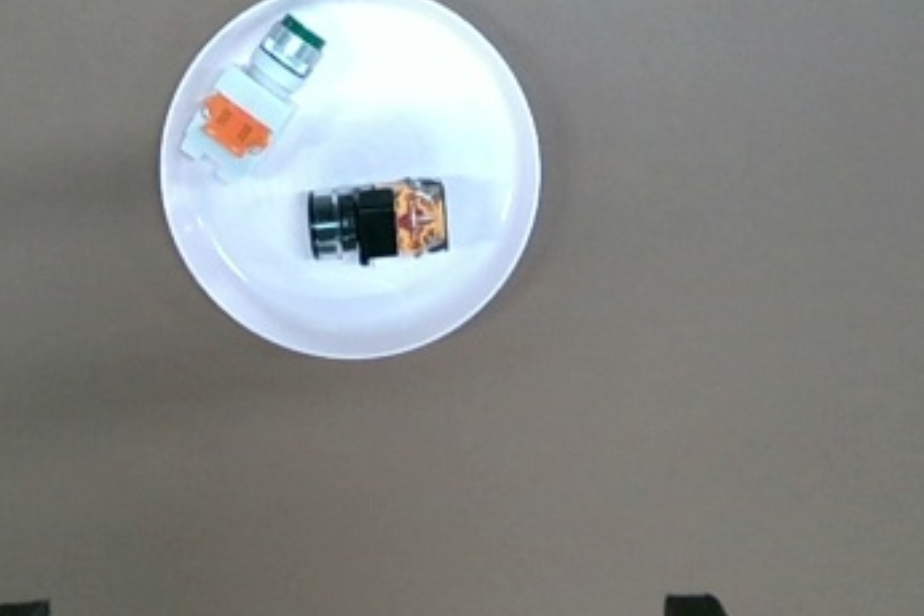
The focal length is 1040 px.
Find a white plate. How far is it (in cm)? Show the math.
Location: (411, 95)
Endpoints: (162, 170), (539, 170)
Size in pixels = 539 - 162 = 377 px
Actual size ≈ 18.4 cm
Distance = focal length · actual size / size in pixels = 1040 · 18.4 / 377 = 50.8 cm
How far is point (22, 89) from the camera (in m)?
0.508
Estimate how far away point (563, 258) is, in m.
0.528
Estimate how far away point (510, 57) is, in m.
0.509
